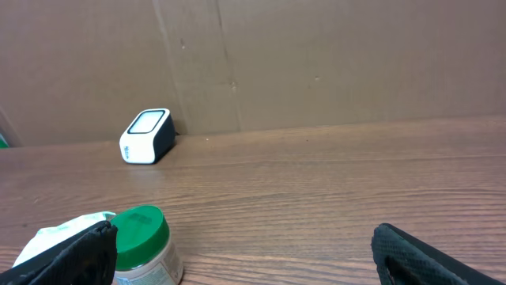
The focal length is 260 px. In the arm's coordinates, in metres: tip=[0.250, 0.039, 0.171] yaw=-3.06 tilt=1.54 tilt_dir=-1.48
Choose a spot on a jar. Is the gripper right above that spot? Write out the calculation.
Jar: pixel (148, 261)
Going straight down, the gripper lands: below the picture
Gap right in the picture ≈ -0.119 m
Gap up in the picture ≈ 0.096 m
Picture right, in the arm's axes = (cos(yaw), sin(yaw)) = (cos(-3.06), sin(-3.06)) = (-0.997, -0.082)
Picture up, in the arm's axes = (-sin(yaw), cos(yaw)) = (0.082, -0.997)
Move = gap right * picture right + gap up * picture up = -0.119 * (-0.997, -0.082) + 0.096 * (0.082, -0.997) = (0.127, -0.086) m
New position = tip + move = (0.250, 0.039) + (0.127, -0.086) = (0.377, -0.047) m
Distance to move = sqrt(0.127^2 + (-0.086)^2) = 0.153 m
Lined up (within 0.02 m)? 0.153 >= 0.02, so no
